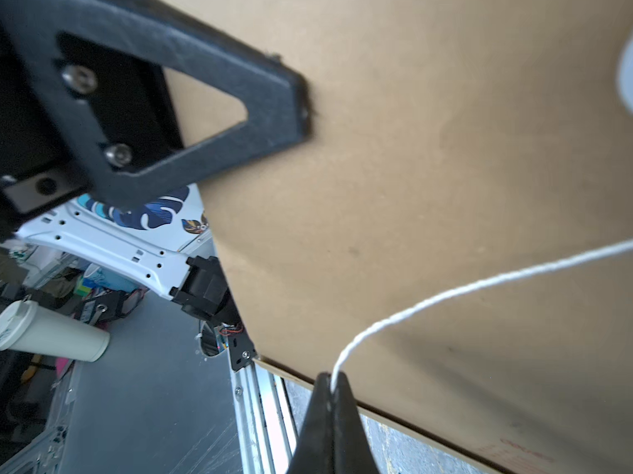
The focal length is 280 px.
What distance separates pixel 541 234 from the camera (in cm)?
6.1

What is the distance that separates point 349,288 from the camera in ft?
0.36

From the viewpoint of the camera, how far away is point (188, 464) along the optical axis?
450 mm

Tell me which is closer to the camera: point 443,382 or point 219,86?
point 219,86

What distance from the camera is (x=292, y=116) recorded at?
0.07m

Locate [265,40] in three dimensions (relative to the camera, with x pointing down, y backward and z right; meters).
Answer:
(-0.043, -0.065, -0.012)

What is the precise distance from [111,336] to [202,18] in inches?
33.98

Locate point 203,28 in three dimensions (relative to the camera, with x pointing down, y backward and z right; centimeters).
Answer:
(-4.7, -6.8, -2.7)

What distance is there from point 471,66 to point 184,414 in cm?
61.0

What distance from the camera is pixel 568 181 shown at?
5.3 centimetres

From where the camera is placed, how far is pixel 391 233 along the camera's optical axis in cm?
8.3

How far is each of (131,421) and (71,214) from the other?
39.7 centimetres

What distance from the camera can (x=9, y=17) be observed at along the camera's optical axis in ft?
0.25

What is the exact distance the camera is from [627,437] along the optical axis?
3.77 inches

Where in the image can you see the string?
(465,289)

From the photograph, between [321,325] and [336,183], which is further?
[321,325]

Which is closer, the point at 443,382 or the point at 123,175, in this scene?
the point at 123,175

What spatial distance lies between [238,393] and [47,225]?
0.34 metres
